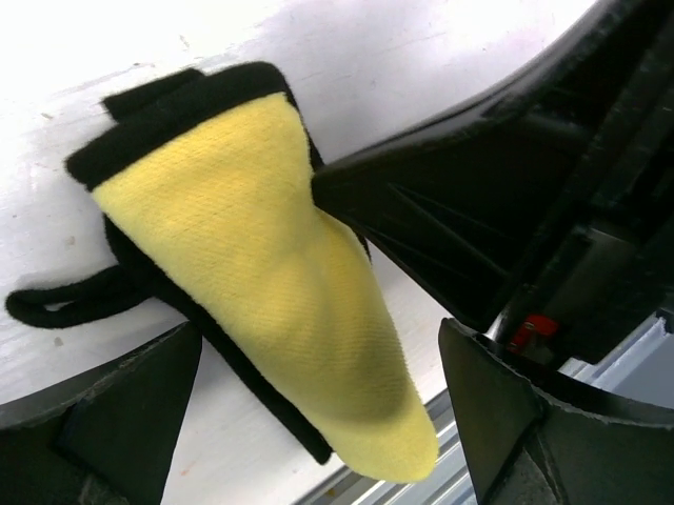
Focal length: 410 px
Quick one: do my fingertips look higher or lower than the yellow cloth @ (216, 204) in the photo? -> In the photo, the fingertips appear lower than the yellow cloth @ (216, 204).
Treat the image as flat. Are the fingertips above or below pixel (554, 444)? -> The fingertips appear above pixel (554, 444) in the image.
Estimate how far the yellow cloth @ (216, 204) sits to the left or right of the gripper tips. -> Just about 2.8 cm left.
